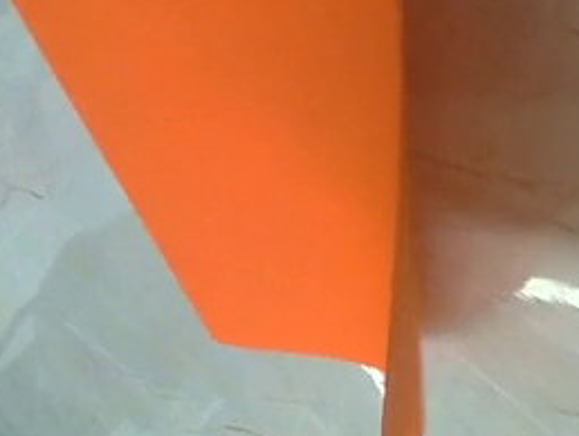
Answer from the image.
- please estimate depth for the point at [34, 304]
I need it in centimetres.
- Roughly 23.4cm
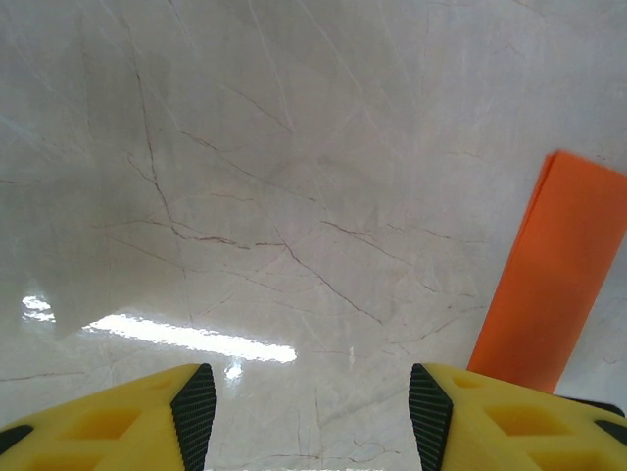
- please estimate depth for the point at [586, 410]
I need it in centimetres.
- Roughly 6.6cm
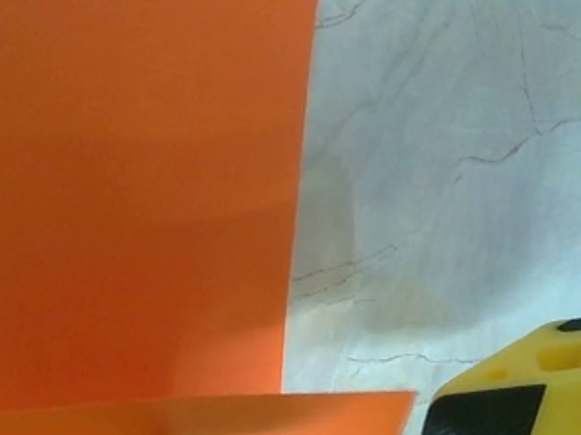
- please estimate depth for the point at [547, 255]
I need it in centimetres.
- Roughly 21.5cm
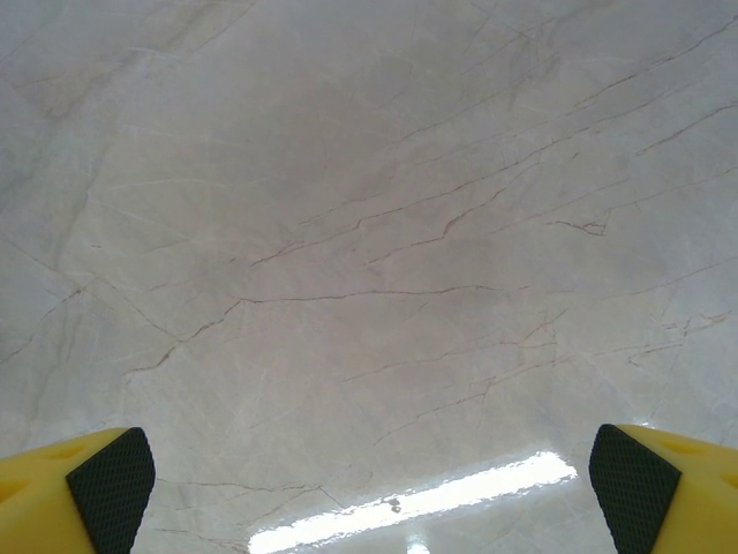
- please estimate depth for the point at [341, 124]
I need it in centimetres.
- Roughly 18.5cm
